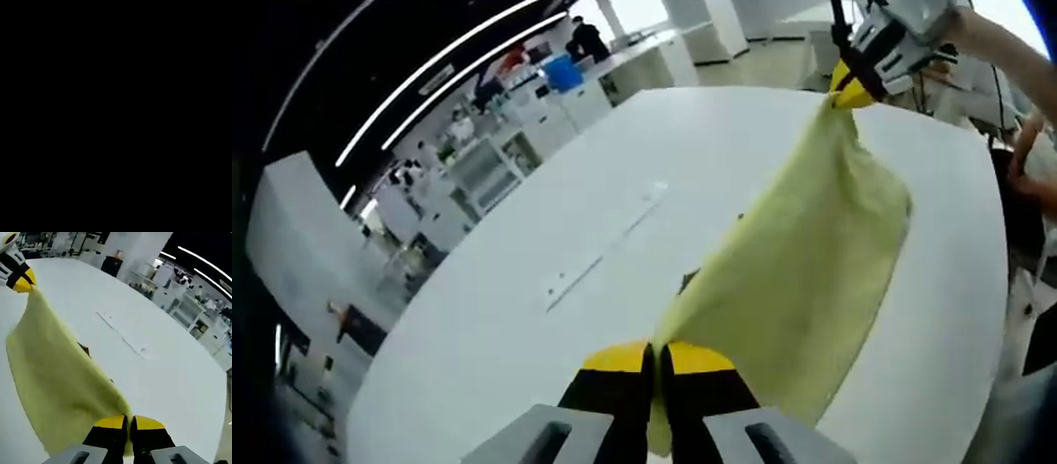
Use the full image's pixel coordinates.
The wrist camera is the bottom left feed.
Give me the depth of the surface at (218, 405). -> The surface at (218, 405) sits about 38.2 cm away.
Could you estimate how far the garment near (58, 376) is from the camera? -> That's 16.9 cm.
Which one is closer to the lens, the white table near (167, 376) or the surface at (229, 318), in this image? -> The white table near (167, 376) is closest.
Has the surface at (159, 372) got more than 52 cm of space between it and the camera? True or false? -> False
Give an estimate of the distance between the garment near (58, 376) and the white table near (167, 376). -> Estimated: 35.0 cm.
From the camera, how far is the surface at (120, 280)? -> Roughly 264.5 cm from the viewpoint.
